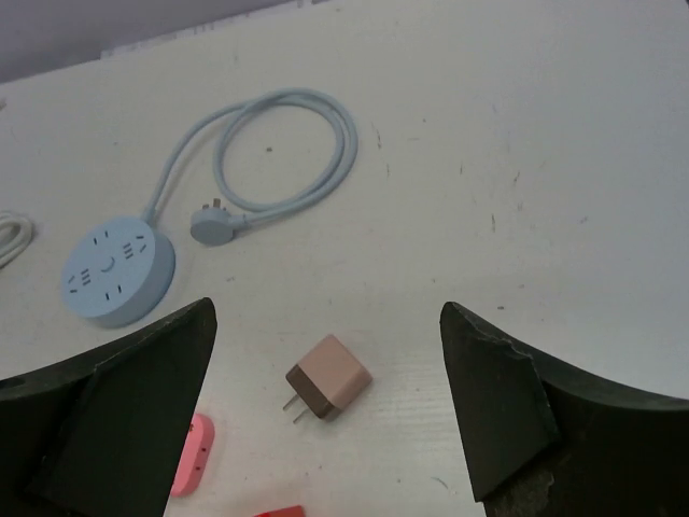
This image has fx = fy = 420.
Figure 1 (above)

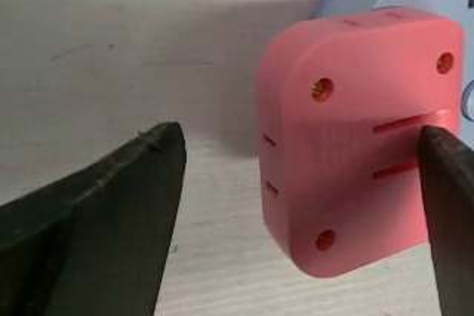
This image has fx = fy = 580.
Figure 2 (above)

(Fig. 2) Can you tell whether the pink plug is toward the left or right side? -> right
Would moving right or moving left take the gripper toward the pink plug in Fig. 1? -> left
